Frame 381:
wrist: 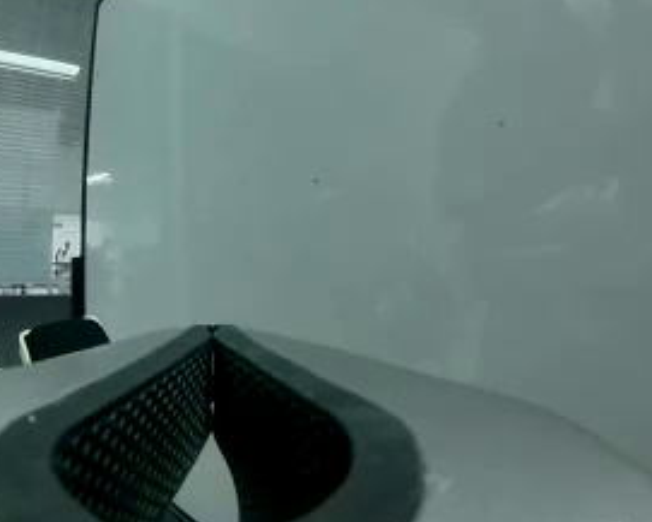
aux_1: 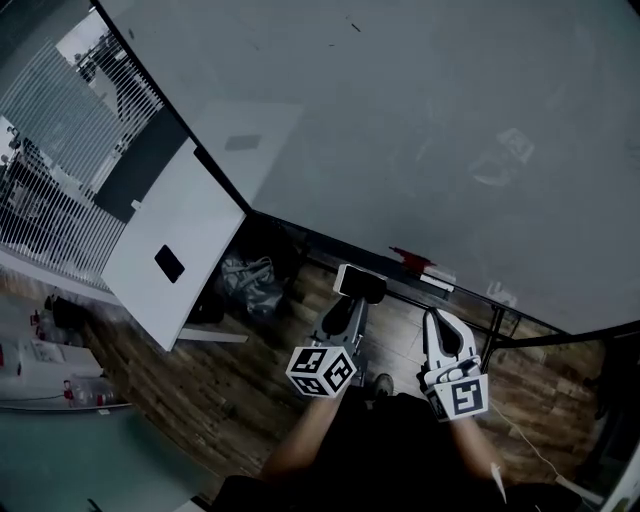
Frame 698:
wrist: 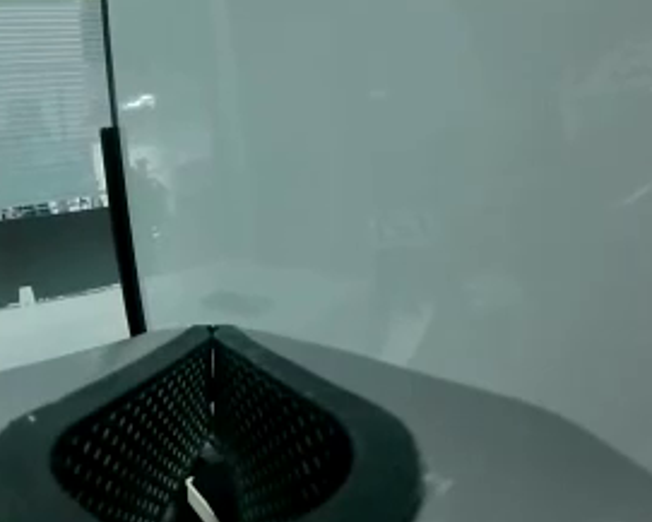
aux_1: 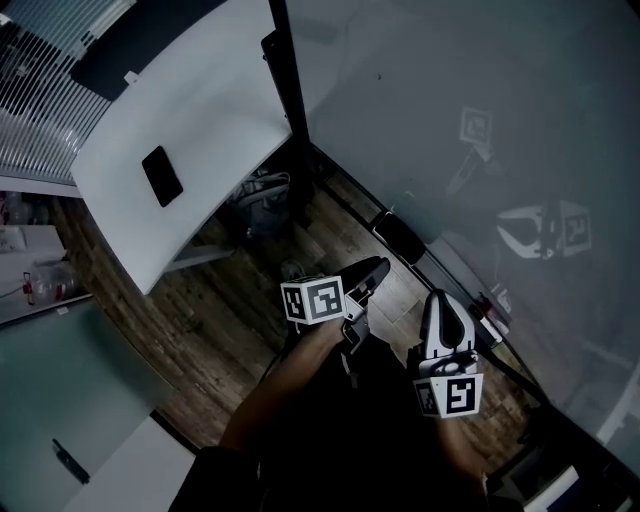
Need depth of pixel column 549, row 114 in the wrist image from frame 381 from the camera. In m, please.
Approximately 0.154 m
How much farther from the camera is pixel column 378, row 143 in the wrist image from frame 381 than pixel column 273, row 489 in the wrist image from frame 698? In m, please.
0.109 m
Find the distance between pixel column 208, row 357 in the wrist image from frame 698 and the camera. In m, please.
Approximately 0.106 m
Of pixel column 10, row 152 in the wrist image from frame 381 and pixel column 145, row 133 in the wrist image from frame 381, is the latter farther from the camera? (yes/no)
No
